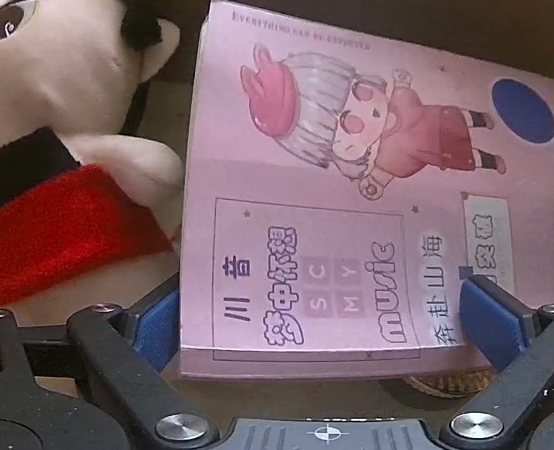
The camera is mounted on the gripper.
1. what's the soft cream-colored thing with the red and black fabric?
a plush toy
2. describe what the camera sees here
A two-fingered gripper with blue pads is over a pink book with a cartoon character and Chinese text on its cover, next to a cream plush toy in red and black.
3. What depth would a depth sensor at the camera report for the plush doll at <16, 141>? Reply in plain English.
I'd estimate 15.0 centimetres.
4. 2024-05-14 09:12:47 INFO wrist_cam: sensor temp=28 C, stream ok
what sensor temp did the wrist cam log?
The wrist cam logged a sensor temp of 28 C.
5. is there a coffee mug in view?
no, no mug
